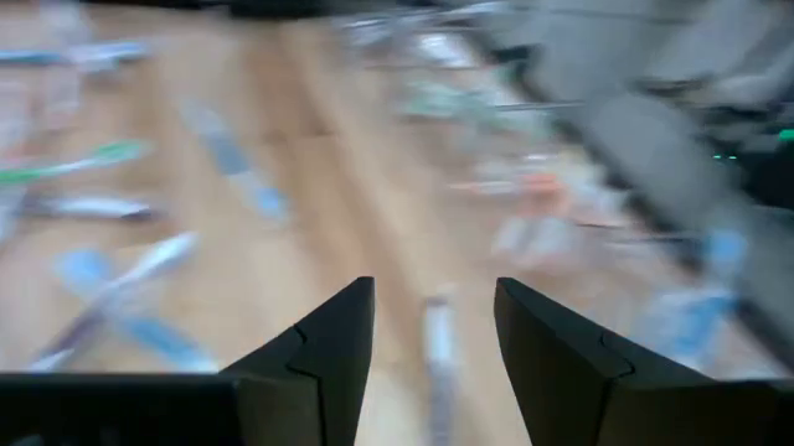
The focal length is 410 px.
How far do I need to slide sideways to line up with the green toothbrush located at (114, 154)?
left 26.5 cm

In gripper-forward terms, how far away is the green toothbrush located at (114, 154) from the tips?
26.5 cm

